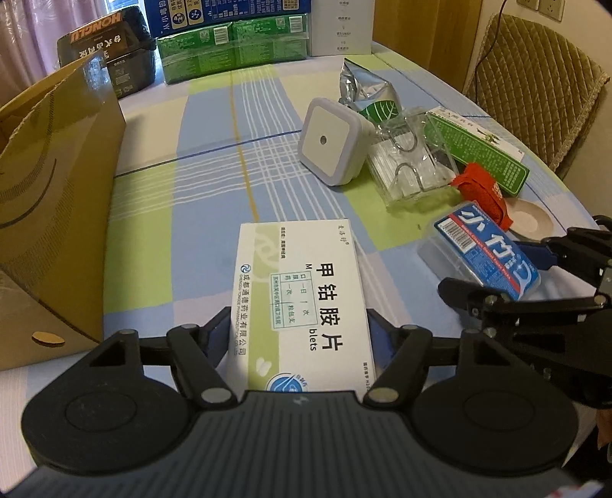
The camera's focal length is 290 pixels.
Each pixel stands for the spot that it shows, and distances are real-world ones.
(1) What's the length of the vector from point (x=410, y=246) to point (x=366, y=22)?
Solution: Roughly 500 mm
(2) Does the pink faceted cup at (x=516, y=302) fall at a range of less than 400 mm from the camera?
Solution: I don't see any pink faceted cup in this image.
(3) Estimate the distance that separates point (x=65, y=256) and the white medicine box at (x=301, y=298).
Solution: Roughly 152 mm
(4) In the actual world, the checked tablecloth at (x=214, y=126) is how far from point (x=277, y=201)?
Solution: Roughly 157 mm
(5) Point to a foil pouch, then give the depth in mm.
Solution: (x=364, y=86), 295 mm
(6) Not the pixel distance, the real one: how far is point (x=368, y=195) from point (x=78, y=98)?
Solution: Roughly 285 mm
